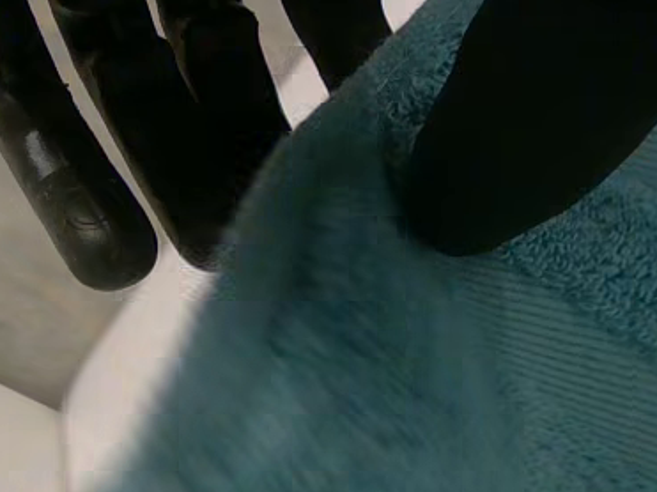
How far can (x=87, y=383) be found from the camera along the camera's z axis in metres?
0.605

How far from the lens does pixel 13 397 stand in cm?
59.5

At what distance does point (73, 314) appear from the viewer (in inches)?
24.86

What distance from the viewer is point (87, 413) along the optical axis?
1.851ft

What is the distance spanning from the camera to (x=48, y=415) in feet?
1.981

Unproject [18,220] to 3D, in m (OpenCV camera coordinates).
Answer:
(-0.269, -0.022, 0.592)

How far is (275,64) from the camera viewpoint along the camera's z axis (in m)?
0.644

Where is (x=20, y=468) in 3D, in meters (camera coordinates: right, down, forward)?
(-0.232, 0.167, 0.503)

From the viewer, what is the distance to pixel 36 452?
0.537 meters

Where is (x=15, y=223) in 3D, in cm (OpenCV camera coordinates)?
(-27.2, -1.9, 59.1)

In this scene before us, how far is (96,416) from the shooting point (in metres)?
0.547

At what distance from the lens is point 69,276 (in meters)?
0.622
